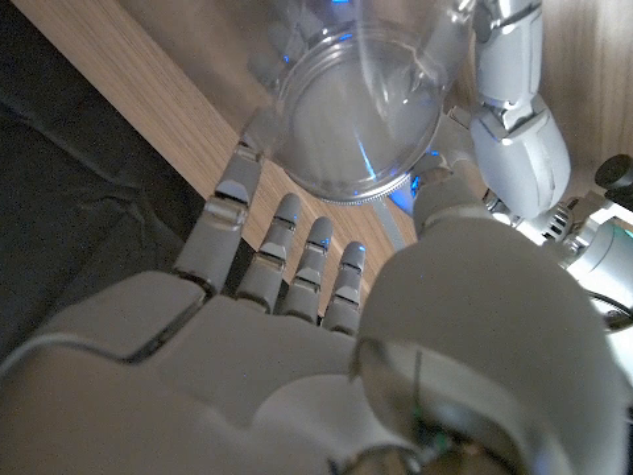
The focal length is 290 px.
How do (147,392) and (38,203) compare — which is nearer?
(147,392)

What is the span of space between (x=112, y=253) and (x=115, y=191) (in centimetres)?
6.7

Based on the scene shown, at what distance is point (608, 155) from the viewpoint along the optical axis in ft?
0.918

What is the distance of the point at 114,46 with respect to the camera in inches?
11.44

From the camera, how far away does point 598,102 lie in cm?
25.1

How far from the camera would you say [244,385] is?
56 millimetres

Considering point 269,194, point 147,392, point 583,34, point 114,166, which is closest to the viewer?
point 147,392

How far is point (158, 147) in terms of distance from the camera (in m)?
0.378

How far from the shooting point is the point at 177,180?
408 millimetres

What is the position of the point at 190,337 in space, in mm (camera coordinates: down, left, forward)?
(19, 27, 61)

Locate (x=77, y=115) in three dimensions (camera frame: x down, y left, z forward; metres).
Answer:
(-0.121, 0.259, 0.319)

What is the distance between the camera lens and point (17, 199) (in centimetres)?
27.0

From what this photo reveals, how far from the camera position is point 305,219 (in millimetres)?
442

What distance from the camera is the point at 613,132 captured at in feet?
0.867

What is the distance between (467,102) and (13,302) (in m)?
0.439

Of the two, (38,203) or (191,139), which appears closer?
(38,203)

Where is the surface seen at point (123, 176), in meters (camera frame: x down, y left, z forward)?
(-0.067, 0.230, 0.349)

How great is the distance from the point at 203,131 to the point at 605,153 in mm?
411

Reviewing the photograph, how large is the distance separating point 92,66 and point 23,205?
14.8cm

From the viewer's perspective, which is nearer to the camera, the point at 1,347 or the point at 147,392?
the point at 147,392

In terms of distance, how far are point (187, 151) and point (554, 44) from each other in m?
0.376

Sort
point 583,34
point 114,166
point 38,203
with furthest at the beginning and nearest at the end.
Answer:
point 114,166, point 38,203, point 583,34

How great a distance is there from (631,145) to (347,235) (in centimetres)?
30.8
